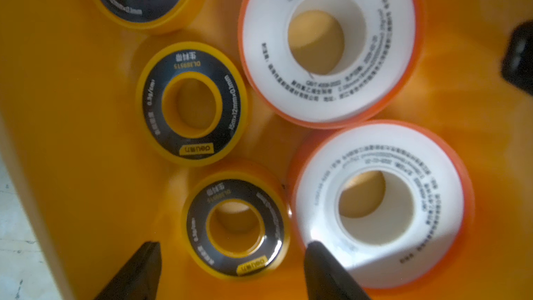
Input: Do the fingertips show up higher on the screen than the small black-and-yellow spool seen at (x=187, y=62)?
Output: no
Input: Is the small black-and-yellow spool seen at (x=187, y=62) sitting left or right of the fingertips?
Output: left
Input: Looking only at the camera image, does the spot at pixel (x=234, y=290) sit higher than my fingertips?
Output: no
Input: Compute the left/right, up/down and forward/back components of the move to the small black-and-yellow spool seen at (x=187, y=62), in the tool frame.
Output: 22 millimeters left, 62 millimeters up and 43 millimeters forward
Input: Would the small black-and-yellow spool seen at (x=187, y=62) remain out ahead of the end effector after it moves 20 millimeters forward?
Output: yes
